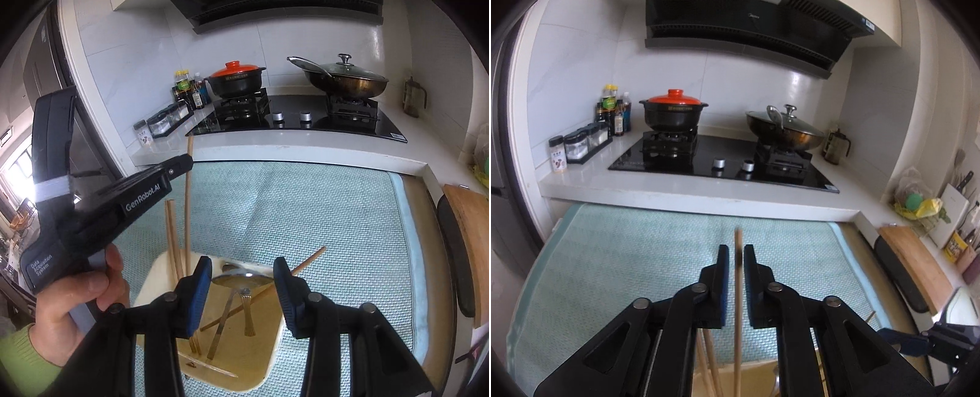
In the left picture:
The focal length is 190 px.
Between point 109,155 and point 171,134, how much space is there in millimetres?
282

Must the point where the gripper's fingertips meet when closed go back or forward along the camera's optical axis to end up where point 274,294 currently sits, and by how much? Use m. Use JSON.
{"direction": "forward", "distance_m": 0.041}

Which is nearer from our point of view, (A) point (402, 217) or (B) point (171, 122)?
(A) point (402, 217)

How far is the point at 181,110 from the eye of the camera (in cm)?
77.8

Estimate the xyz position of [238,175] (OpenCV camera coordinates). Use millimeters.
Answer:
(-10, -97, 494)

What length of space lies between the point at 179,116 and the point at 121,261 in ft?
2.767

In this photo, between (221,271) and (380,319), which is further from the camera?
(221,271)

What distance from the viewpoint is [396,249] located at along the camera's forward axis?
0.855 ft

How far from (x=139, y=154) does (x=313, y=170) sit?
0.658m

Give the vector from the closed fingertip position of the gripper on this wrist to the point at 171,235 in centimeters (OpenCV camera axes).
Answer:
(-8.3, -0.7, 8.0)

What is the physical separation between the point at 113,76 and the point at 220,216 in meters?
0.729

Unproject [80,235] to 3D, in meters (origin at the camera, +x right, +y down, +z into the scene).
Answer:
(-0.079, 0.012, 0.066)

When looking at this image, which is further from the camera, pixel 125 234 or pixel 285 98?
pixel 285 98

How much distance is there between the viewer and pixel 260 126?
1.810 feet

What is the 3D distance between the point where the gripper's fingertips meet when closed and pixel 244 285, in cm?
6.1

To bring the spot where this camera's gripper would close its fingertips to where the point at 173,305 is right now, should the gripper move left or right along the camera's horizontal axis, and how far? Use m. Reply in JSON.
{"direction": "left", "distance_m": 0.031}

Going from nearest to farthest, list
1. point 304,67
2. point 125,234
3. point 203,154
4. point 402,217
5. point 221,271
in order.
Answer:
point 221,271, point 402,217, point 304,67, point 125,234, point 203,154

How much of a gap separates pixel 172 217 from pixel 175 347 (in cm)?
17.4

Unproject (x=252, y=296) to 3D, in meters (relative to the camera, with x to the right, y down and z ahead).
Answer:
(0.011, 0.092, 0.187)

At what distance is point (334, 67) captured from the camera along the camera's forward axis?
0.432 m

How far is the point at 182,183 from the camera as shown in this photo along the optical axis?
21.00 inches

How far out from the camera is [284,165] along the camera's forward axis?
0.473 m

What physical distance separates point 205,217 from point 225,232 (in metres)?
0.067

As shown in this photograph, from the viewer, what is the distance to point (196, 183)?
512mm

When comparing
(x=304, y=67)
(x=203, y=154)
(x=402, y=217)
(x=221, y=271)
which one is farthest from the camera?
(x=203, y=154)

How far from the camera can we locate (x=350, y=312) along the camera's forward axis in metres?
0.065

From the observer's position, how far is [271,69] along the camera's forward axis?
2.441 feet
